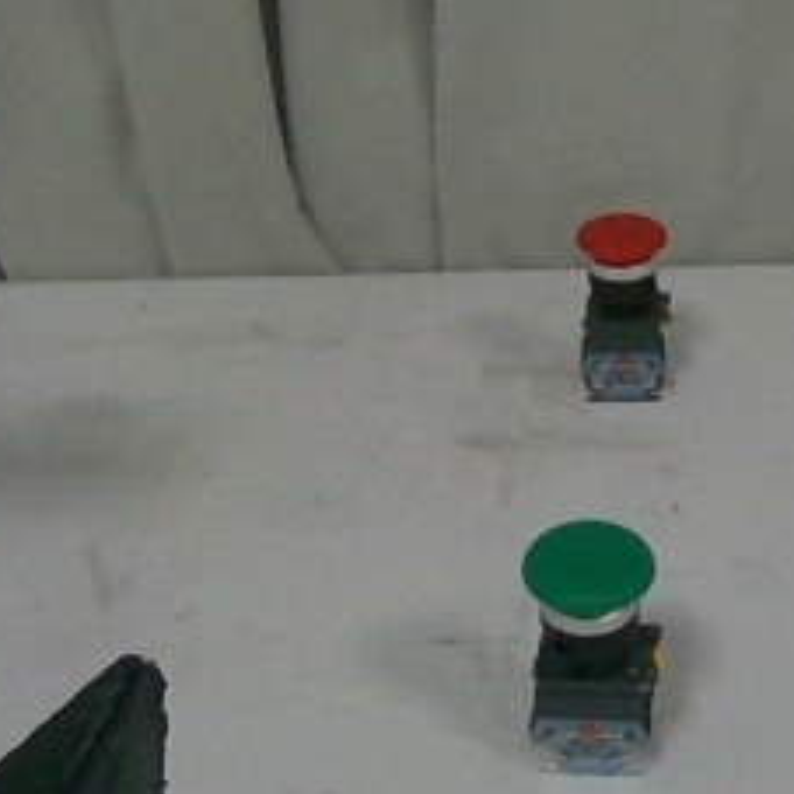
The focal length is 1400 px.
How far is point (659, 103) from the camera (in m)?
0.640
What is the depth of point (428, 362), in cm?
63.4
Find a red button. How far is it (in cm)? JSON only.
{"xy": [617, 243], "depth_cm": 57.5}
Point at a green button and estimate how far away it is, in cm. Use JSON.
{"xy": [585, 568], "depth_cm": 39.5}
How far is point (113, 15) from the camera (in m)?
0.604
